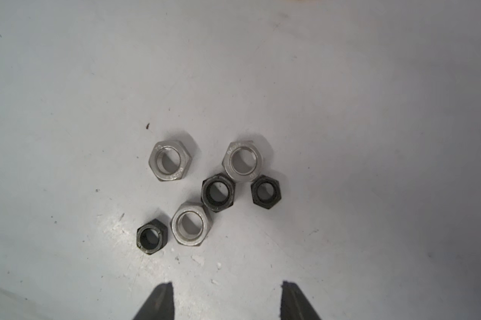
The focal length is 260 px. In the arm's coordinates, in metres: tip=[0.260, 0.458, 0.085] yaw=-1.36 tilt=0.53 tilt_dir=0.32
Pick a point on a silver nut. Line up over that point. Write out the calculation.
Silver nut: pixel (166, 174)
Where the gripper would land: (238, 245)
Gap right in the picture ≈ -0.046 m
Gap up in the picture ≈ 0.040 m
Picture right, in the arm's axes = (cos(yaw), sin(yaw)) = (cos(-1.36), sin(-1.36)) = (0.209, -0.978)
Picture up, in the arm's axes = (-sin(yaw), cos(yaw)) = (0.978, 0.209)
Move = gap right × picture right + gap up × picture up = -0.046 × (0.209, -0.978) + 0.040 × (0.978, 0.209) = (0.030, 0.053) m
Target = tip + move = (0.260, 0.458) + (0.030, 0.053) = (0.290, 0.511) m
Distance to move = √(0.030² + 0.053²) = 0.061 m
Lined up before moving (within 0.02 m)? 0.061 ≥ 0.02, so no
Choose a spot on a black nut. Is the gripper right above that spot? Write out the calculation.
Black nut: pixel (263, 200)
Where the gripper would land: (238, 245)
Gap right in the picture ≈ 0.015 m
Gap up in the picture ≈ 0.027 m
Picture right, in the arm's axes = (cos(yaw), sin(yaw)) = (cos(-1.36), sin(-1.36)) = (0.209, -0.978)
Picture up, in the arm's axes = (-sin(yaw), cos(yaw)) = (0.978, 0.209)
Move = gap right × picture right + gap up × picture up = 0.015 × (0.209, -0.978) + 0.027 × (0.978, 0.209) = (0.030, -0.009) m
Target = tip + move = (0.260, 0.458) + (0.030, -0.009) = (0.290, 0.449) m
Distance to move = √(0.030² + (-0.009)²) = 0.031 m
Lined up (within 0.02 m)? 0.031 ≥ 0.02, so no
